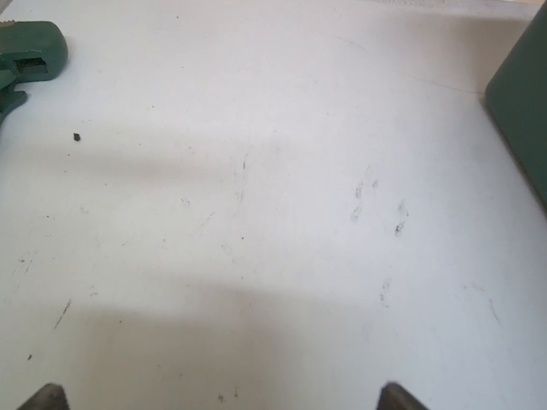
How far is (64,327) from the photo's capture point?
13.1 centimetres

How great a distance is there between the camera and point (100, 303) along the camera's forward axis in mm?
139

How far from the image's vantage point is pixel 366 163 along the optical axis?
218mm

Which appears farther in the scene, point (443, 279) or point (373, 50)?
point (373, 50)

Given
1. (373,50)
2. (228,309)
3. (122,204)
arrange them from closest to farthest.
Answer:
(228,309) → (122,204) → (373,50)

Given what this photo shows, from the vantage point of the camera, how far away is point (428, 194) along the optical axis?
21.2 centimetres

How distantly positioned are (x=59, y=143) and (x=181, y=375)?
15.4 cm

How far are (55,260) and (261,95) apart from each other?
0.561ft

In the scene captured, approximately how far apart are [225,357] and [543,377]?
0.476ft

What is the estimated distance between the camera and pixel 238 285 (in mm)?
158

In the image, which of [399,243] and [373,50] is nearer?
[399,243]

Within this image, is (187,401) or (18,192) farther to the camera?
(18,192)

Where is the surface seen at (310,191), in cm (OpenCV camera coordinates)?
(2.1, -0.7, 19.8)

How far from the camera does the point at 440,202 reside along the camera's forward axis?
0.687 feet

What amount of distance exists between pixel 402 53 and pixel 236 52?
0.14 m

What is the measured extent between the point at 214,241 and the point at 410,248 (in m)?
0.11

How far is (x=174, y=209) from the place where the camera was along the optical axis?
174 mm

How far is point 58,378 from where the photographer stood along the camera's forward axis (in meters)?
0.12

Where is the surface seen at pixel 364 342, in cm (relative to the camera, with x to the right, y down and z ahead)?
(4.1, 6.1, 15.4)

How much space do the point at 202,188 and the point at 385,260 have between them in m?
0.11

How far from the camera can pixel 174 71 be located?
241 mm

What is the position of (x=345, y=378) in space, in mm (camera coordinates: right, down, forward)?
(31, 72, 144)

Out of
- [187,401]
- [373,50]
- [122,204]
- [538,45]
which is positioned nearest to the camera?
[187,401]
